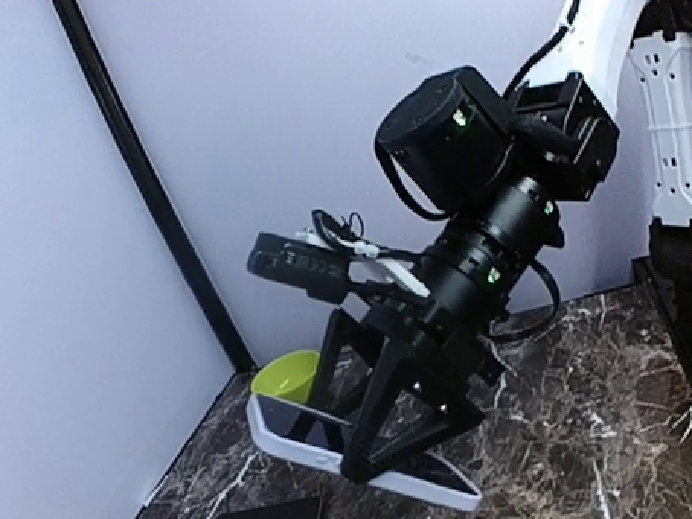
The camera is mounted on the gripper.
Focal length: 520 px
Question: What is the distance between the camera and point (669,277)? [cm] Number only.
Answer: 49

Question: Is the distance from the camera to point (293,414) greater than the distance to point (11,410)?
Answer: No.

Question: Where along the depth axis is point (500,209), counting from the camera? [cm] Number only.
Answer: 30

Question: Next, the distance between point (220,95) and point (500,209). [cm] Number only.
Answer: 62

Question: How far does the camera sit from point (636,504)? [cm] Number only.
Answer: 37

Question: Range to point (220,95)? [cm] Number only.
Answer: 80

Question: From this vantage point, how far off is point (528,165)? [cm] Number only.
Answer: 30

